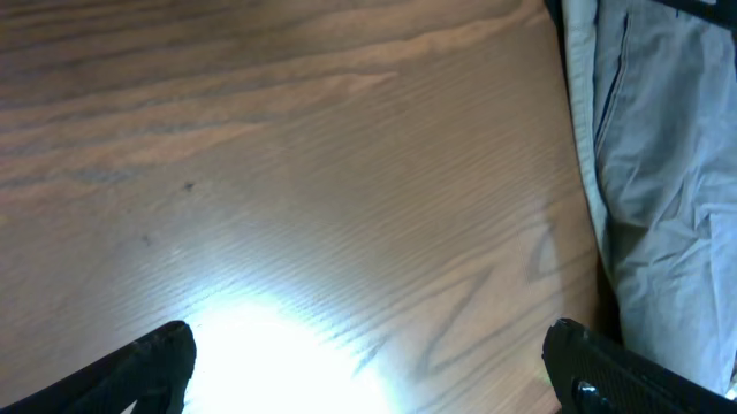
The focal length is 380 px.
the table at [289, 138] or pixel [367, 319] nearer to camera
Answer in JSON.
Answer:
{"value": "table at [289, 138]"}
